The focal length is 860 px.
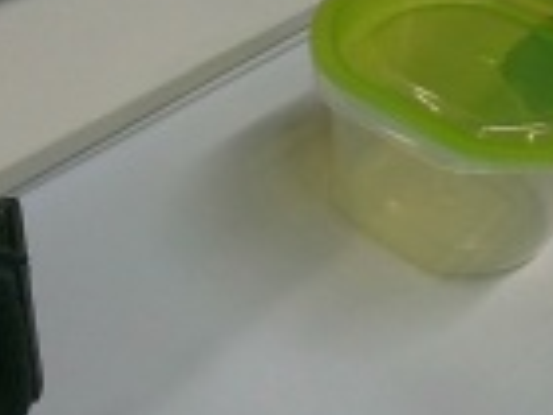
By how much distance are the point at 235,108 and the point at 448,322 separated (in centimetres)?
11.9

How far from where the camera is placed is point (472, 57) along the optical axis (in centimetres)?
27.9

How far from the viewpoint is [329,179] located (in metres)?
0.294

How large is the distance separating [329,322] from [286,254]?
29 millimetres

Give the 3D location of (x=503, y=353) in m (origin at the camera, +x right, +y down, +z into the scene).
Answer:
(0.066, 0.043, 0.244)

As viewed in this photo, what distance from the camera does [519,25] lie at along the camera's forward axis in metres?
0.275

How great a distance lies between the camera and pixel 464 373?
9.33 inches

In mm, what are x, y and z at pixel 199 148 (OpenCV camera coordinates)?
(-26, -20, 301)

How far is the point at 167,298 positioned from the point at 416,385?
0.074 meters

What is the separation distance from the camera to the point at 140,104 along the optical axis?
30.0 centimetres

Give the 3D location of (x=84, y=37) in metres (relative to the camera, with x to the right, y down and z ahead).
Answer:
(-0.068, -0.062, 0.322)

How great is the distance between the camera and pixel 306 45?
1.177 ft

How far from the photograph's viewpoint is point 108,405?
0.729ft

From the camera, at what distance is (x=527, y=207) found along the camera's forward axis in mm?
248

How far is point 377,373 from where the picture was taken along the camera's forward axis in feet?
0.770

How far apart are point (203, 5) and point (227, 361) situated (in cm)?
16.6

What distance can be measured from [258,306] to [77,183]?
7.5cm

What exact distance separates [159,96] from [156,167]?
30 millimetres
